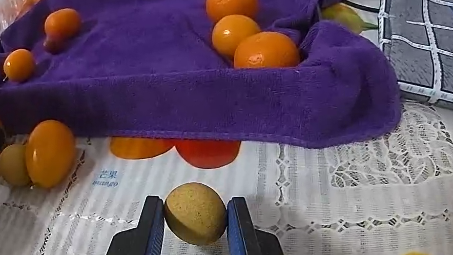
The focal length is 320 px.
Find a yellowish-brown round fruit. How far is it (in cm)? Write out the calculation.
Position in the image: (193, 208)
Endpoints: (195, 182), (195, 244)
Apparent size = 244 - 182 = 62 px
Real size ~ 2.3 cm
Depth = focal length * real size / apparent size = 320 * 2.3 / 62 = 11.9 cm
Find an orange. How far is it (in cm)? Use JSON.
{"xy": [270, 48], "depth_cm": 17.4}
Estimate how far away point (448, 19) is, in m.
0.184
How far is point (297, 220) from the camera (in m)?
0.133
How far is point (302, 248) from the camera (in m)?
0.123
